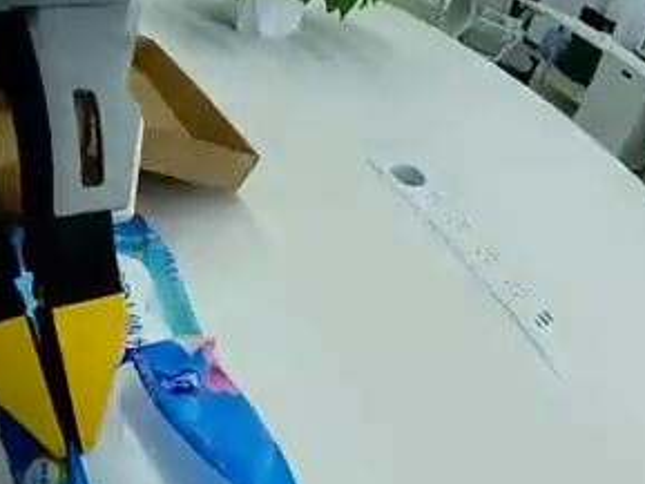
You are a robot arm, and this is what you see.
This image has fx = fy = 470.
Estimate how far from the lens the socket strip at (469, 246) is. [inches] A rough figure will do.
Estimated at 18 inches.

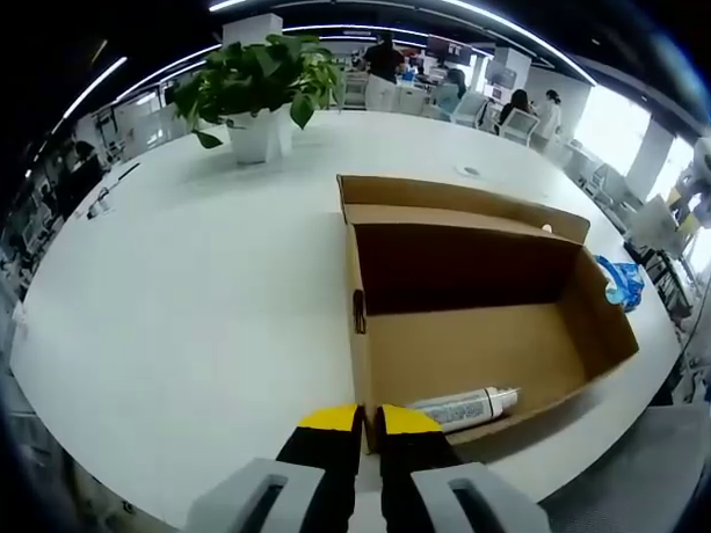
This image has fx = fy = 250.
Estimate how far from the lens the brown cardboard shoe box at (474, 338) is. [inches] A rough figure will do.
Estimated at 8 inches.

